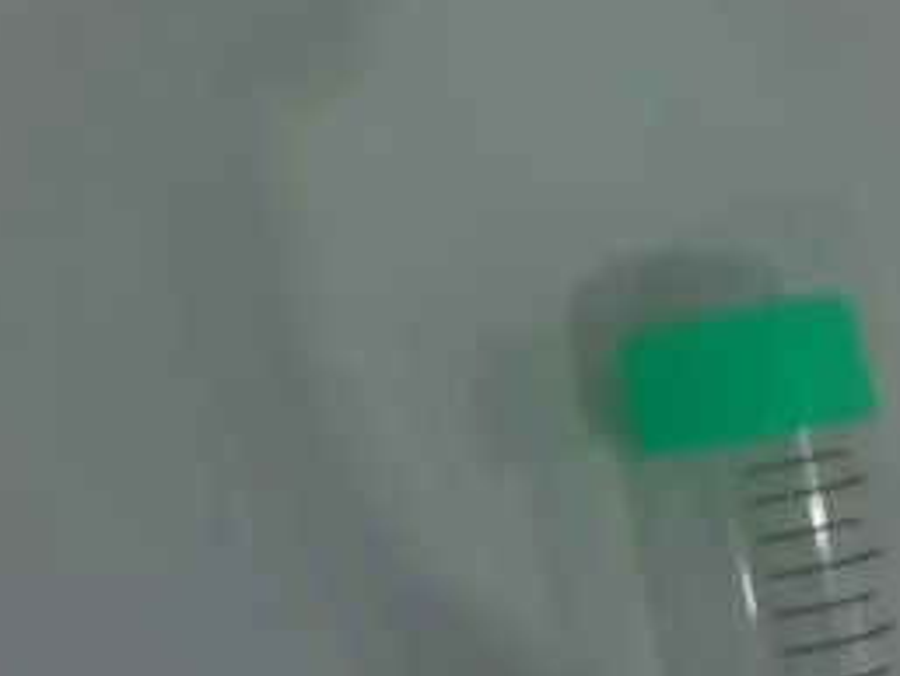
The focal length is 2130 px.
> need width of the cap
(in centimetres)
Around 1.1 cm
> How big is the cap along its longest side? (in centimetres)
Around 2.2 cm
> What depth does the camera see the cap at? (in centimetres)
Around 17.6 cm
